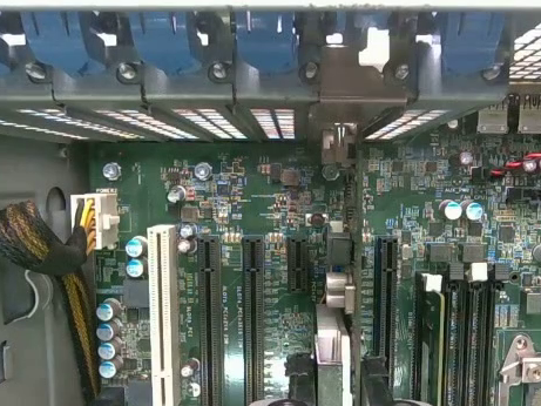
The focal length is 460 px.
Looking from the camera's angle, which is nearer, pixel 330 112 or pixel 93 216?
pixel 330 112

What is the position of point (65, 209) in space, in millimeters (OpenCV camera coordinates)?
(-90, 3, 209)

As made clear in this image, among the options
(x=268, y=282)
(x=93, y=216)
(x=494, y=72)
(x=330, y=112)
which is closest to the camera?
(x=494, y=72)

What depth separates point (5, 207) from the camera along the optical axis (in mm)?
169

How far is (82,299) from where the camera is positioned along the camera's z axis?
0.207 metres

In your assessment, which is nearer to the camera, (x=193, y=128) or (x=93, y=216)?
(x=193, y=128)

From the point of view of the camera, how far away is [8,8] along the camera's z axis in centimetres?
6.7

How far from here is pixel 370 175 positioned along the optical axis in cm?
21.1

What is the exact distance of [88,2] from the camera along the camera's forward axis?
0.065m

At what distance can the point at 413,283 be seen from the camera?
8.30 inches

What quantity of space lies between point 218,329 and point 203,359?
0.016m

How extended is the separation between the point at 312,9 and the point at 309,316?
0.170 metres

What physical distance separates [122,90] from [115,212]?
0.386 feet

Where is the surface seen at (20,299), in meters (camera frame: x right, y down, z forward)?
(-0.091, 0.036, 0.174)

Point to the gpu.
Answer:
[331, 405]

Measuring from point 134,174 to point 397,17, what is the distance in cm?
15.3

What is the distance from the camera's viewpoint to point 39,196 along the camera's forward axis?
189mm

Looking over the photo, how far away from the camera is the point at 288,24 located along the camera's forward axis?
86 mm
